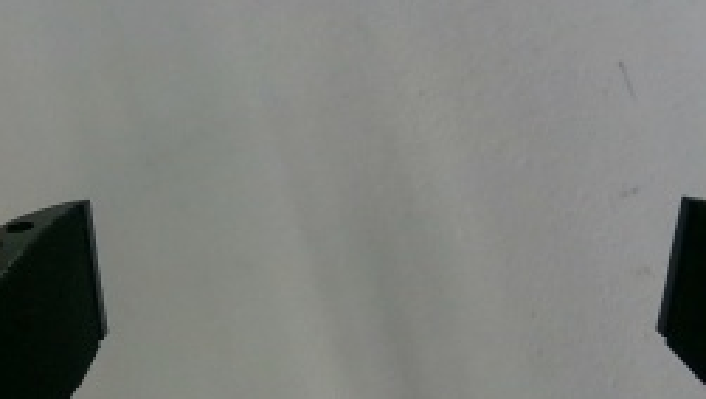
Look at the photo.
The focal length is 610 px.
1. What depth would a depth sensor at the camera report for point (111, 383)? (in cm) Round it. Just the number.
22
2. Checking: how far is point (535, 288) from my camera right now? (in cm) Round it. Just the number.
22
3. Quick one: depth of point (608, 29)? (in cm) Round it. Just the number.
22
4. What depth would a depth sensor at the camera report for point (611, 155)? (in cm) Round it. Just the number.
22
